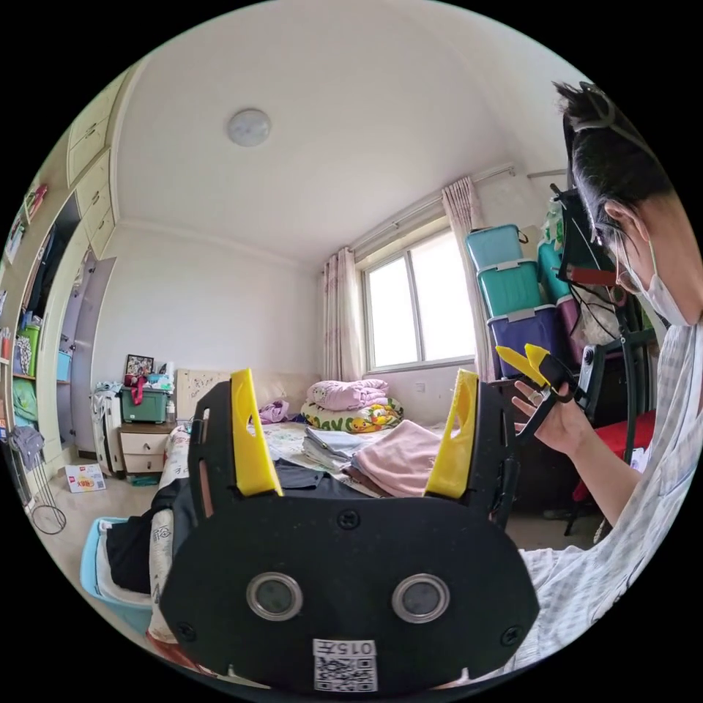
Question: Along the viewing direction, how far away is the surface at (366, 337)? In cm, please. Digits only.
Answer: 270.7

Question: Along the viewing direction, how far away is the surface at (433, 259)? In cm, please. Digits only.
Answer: 210.5

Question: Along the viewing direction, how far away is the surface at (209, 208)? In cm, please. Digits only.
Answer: 167.3

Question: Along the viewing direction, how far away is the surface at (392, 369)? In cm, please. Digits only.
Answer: 232.1

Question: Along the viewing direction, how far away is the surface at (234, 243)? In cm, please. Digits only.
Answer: 234.0

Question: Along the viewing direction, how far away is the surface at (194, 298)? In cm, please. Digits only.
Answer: 194.8

